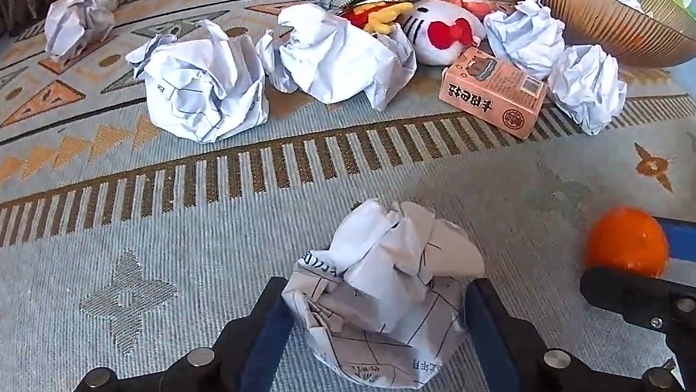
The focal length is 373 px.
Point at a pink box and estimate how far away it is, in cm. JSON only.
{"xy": [493, 95], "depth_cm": 18.7}
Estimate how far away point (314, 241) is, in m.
0.142
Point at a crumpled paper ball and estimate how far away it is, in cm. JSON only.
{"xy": [387, 283], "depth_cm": 9.7}
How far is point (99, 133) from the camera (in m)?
0.165
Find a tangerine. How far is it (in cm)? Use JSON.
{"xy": [627, 248], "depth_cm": 12.2}
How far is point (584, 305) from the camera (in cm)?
13.5
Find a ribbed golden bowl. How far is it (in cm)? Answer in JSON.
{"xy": [594, 9], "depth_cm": 22.1}
